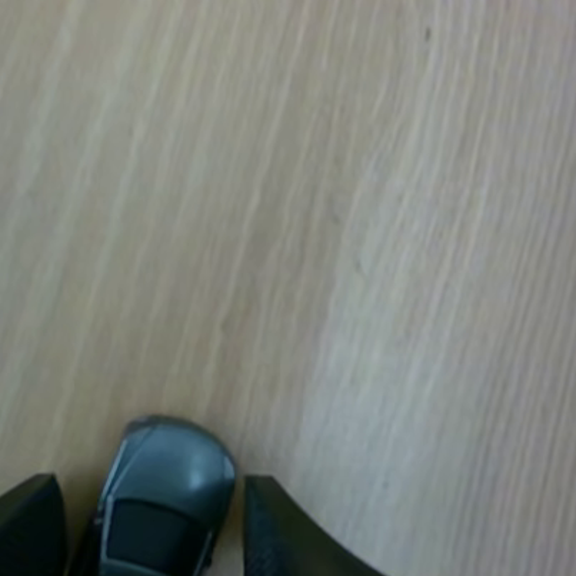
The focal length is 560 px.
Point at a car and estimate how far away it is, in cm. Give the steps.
Location: (165, 520)
Endpoints: (91, 524), (205, 569)
Apparent span = sqrt((205 - 91)**2 + (569 - 524)**2) = 123 px
True span ~ 2.5 cm
Depth = focal length * true span / apparent span = 560 * 2.5 / 123 = 11.4 cm
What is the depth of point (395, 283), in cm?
13.6
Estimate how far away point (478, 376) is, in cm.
13.8
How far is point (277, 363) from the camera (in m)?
0.131
